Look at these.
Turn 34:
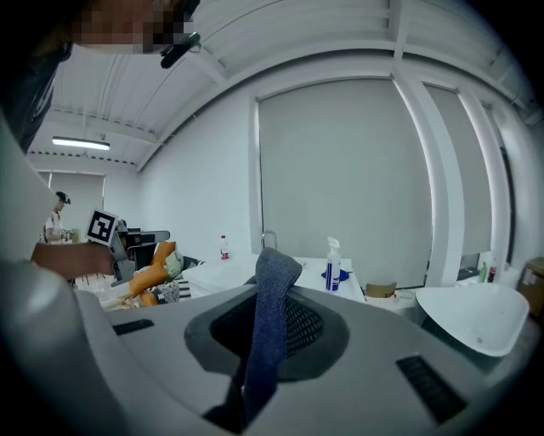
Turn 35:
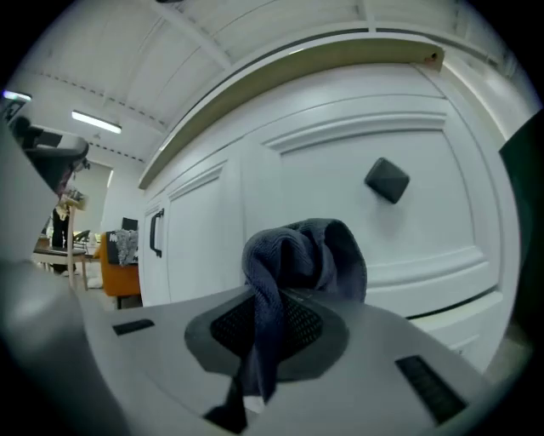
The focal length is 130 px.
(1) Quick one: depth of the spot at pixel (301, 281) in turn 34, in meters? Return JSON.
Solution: {"value_m": 0.640}
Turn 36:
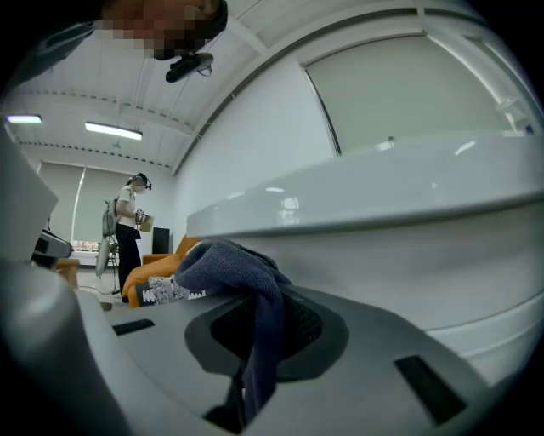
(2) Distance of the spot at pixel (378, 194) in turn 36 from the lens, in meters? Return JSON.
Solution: {"value_m": 0.064}
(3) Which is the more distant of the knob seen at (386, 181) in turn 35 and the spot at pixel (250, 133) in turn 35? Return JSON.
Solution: {"value": "spot at pixel (250, 133) in turn 35"}
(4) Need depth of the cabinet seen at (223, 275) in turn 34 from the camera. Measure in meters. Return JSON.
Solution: {"value_m": 0.707}
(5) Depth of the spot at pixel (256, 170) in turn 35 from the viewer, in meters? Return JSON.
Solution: {"value_m": 0.143}
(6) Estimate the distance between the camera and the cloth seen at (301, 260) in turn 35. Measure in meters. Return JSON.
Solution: {"value_m": 0.096}
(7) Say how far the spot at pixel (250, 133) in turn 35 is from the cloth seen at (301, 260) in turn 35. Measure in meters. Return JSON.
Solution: {"value_m": 0.173}
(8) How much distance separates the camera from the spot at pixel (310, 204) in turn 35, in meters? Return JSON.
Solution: {"value_m": 0.113}
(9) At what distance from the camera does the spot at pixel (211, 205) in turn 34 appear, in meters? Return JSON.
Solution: {"value_m": 1.278}
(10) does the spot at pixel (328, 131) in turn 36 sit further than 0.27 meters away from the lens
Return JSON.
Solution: {"value": true}
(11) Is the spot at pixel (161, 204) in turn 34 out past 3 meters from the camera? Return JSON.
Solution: {"value": false}
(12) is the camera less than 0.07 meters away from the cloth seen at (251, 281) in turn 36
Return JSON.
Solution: {"value": false}
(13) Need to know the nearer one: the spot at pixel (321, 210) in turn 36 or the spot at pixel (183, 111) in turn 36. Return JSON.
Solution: {"value": "spot at pixel (321, 210) in turn 36"}
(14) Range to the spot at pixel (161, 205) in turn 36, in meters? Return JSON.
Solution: {"value_m": 2.796}
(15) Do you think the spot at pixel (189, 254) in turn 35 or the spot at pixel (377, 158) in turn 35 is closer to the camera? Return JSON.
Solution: {"value": "spot at pixel (377, 158) in turn 35"}
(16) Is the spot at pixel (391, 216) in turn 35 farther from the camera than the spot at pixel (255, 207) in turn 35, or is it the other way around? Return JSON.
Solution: {"value": "spot at pixel (255, 207) in turn 35"}
